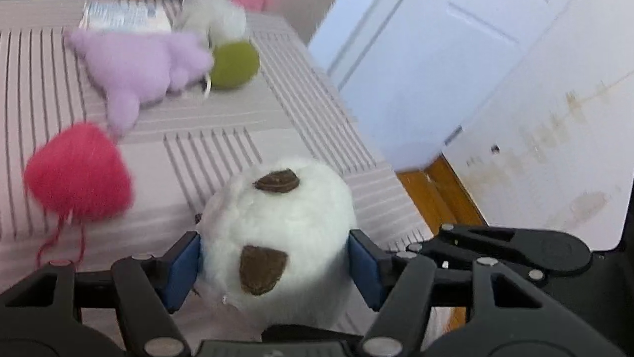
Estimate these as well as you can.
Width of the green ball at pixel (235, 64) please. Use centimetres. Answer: ~4.4 cm
